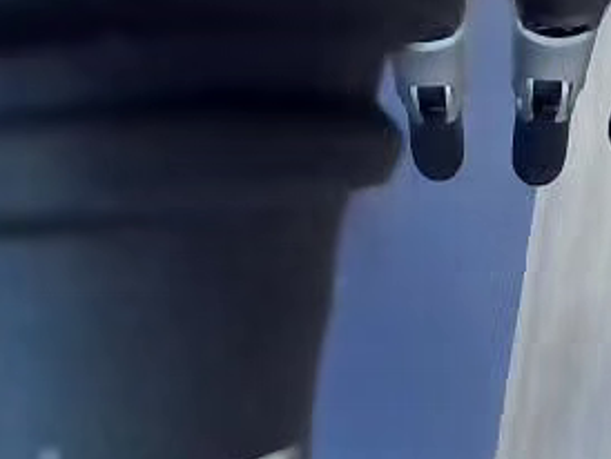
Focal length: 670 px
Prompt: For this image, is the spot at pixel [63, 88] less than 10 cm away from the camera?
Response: Yes

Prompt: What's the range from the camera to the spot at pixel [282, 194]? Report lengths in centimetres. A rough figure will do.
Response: That's 6 cm.

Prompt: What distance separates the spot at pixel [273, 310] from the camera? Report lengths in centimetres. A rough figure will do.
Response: 6 cm, roughly.

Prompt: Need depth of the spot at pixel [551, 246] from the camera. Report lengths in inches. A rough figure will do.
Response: 12 in or so.

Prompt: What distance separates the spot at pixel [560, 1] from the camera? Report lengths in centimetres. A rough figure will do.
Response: It's 10 cm away.

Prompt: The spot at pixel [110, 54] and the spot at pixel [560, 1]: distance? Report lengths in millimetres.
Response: ~77 mm

